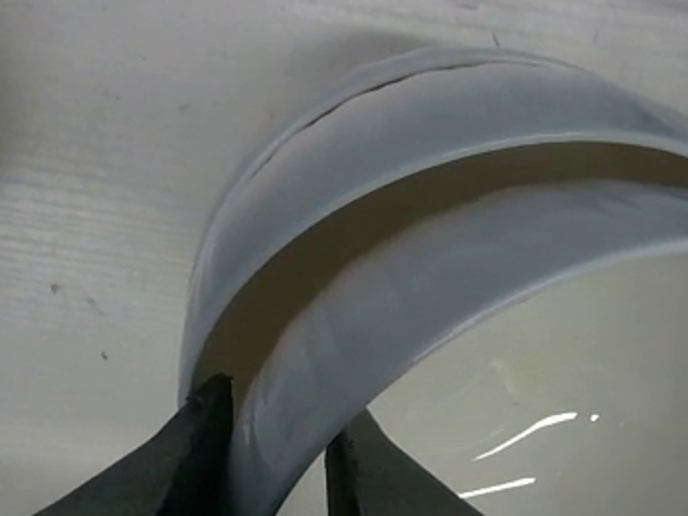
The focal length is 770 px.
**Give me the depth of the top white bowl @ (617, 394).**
The depth is 176 millimetres.

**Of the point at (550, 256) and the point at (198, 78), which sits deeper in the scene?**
That would be the point at (198, 78).

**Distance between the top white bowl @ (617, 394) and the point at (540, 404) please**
Around 17 millimetres, point to point.

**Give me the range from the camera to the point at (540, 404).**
Somewhere near 181 millimetres.

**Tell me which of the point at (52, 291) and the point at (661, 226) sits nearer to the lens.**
The point at (661, 226), it seems.

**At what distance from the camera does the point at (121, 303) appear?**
Roughly 222 millimetres.

